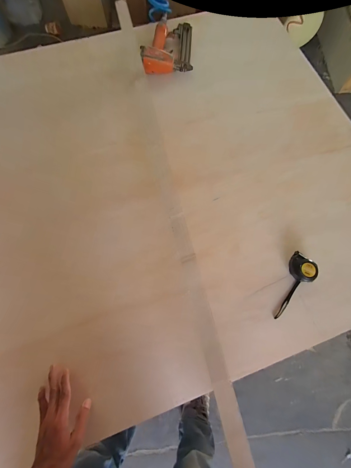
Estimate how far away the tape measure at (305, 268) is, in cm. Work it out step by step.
Endpoints: (289, 260), (316, 278)
Actual size ≈ 8.4 cm
Size in the image = √((316 - 289)² + (278 - 260)²) = 32 px
Focal length ≈ 210 px
Depth = focal length × actual size / size in the image = 210 × 8.4 / 32 = 55.1 cm
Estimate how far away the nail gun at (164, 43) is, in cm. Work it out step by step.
Endpoints: (162, 18), (162, 74)
Actual size ≈ 18.4 cm
Size in the image = 74 - 18 = 56 px
Depth = focal length × actual size / size in the image = 210 × 18.4 / 56 = 69.0 cm
